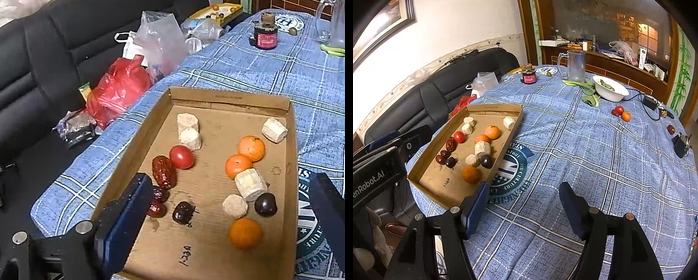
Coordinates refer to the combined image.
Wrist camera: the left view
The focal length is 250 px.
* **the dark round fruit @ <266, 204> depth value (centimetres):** 24.8
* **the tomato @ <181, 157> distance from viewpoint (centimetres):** 30.8
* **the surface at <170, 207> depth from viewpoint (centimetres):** 28.5
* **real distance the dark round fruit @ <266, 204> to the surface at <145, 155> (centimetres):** 17.9
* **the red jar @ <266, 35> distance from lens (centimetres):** 50.0
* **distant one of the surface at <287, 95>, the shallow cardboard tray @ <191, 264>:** surface at <287, 95>
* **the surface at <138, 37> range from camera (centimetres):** 83.0
